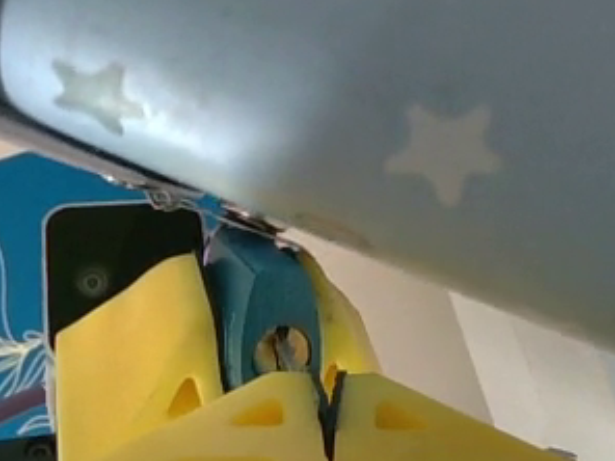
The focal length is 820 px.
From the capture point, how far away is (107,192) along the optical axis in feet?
2.579

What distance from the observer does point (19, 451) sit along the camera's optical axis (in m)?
0.182

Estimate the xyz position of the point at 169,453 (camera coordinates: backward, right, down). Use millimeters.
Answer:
(-75, -12, 19)

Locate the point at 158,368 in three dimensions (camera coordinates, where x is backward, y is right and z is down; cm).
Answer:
(-11.7, -2.1, 1.9)

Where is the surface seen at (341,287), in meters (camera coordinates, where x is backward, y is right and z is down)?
(-0.771, 0.032, 0.051)

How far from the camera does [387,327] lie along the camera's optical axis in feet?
2.517

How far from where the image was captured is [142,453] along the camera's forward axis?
0.247 ft

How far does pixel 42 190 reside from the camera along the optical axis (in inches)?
31.02

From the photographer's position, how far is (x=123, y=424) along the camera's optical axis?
0.383ft

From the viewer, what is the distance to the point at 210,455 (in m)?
0.075

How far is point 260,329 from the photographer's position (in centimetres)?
11.3

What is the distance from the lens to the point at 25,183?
2.587 ft
